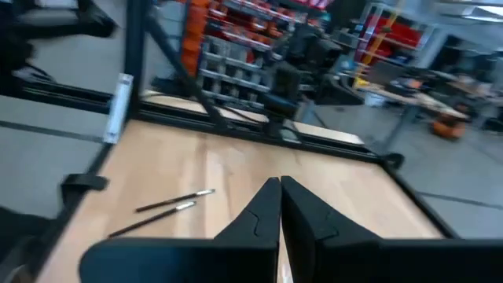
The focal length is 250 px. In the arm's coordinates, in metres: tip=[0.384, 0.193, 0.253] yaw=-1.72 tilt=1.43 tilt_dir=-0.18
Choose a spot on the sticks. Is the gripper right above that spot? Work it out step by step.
Sticks: at (169, 202)
Where the gripper would land: below the picture
Offset right in the picture ≈ -0.093 m
Offset up in the picture ≈ 0.239 m
Picture right, in the arm's axes = (cos(yaw), sin(yaw)) = (cos(-1.72), sin(-1.72)) = (-0.149, -0.989)
Picture up, in the arm's axes = (-sin(yaw), cos(yaw)) = (0.989, -0.149)
Move = offset right × picture right + offset up × picture up = -0.093 × (-0.149, -0.989) + 0.239 × (0.989, -0.149) = (0.250, 0.056) m
Goal = tip + move = (0.384, 0.193) + (0.250, 0.056) = (0.634, 0.249) m
Distance to move = √(0.250² + 0.056²) = 0.256 m
Lined up (within 0.02 m)? 0.256 ≥ 0.02, so no
